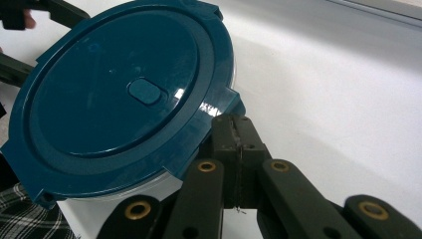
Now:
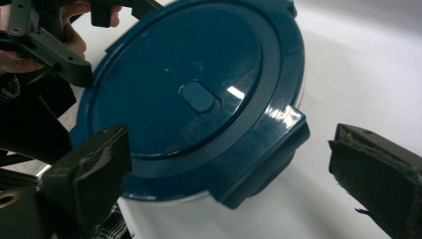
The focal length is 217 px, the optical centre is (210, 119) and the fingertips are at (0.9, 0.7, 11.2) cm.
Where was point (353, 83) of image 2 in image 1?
[276, 78]
